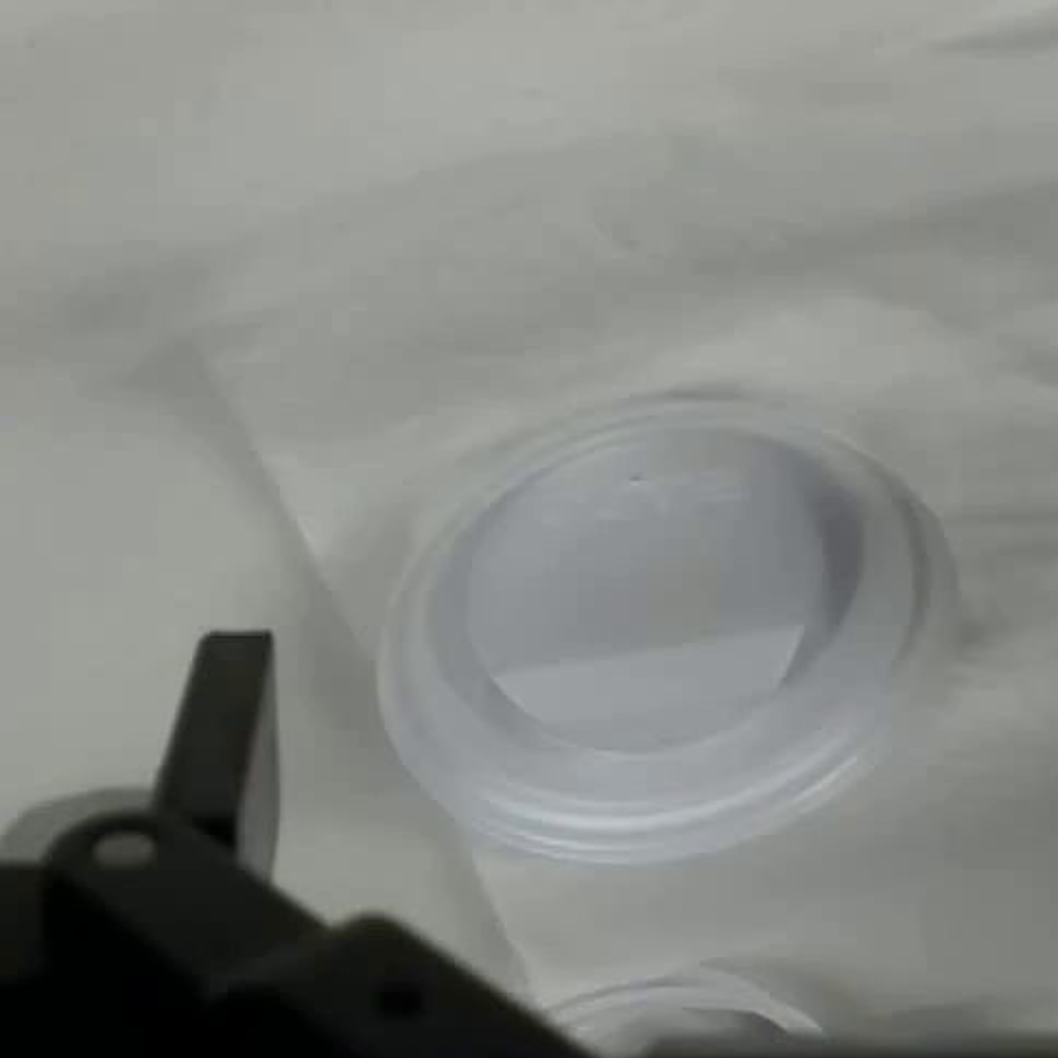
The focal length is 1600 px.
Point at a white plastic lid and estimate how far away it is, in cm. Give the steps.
Pixel: (669, 628)
Edges: (469, 827), (850, 447)
Apparent span = √((850 − 469)² + (827 − 447)²) = 538 px
Actual span ≈ 9.0 cm
Distance from the camera = focal length × actual span / apparent span = 1600 × 9.0 / 538 = 26.8 cm
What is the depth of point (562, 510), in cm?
25.4
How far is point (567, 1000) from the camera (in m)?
0.327
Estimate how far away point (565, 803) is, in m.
0.279
